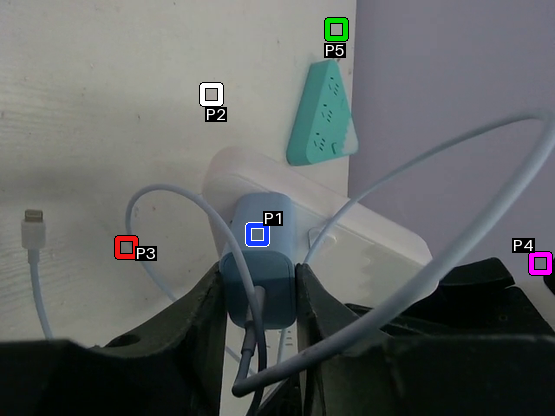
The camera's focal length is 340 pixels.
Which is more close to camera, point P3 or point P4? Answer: Point P3
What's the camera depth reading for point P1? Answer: 13.0 cm
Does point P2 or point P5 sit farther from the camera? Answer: Point P5
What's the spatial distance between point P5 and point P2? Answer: 31.8 cm
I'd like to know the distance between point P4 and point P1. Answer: 61.3 cm
